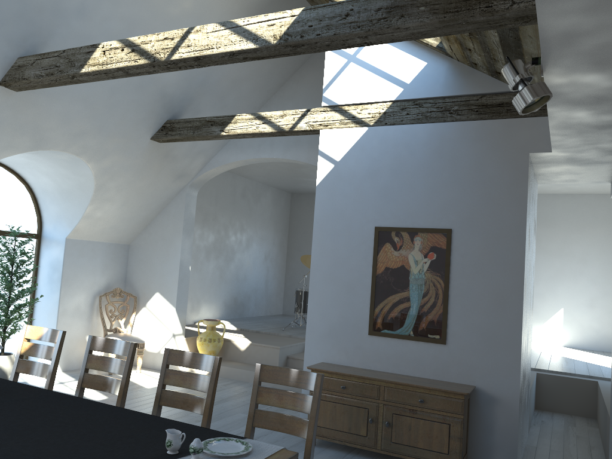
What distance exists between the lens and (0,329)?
6.37 m

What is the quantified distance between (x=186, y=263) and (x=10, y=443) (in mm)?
5576

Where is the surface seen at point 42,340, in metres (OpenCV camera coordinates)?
(-2.12, 0.89, 4.28)

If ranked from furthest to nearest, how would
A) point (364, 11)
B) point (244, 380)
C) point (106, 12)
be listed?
point (244, 380)
point (106, 12)
point (364, 11)

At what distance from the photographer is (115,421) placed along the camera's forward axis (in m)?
2.81

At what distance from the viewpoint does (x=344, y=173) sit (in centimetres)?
538

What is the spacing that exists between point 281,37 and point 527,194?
8.32 feet

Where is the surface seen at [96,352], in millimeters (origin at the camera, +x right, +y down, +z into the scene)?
(-3059, 1802, 7740)

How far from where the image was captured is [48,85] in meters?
4.75

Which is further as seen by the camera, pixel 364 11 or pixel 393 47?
pixel 393 47

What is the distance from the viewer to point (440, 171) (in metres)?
4.95

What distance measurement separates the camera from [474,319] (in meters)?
4.69

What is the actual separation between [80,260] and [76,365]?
148cm

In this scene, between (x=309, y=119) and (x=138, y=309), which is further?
(x=138, y=309)

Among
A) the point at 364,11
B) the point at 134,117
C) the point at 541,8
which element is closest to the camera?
the point at 541,8

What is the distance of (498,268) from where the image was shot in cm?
464

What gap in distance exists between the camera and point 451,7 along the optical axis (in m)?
3.04

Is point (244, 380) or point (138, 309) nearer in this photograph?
point (244, 380)

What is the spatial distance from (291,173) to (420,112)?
533 cm

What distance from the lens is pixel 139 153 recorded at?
6717 millimetres

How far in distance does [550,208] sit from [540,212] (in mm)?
199

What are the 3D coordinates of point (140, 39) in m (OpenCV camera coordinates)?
(-1.28, -1.47, 4.10)

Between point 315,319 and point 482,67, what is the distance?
285 centimetres
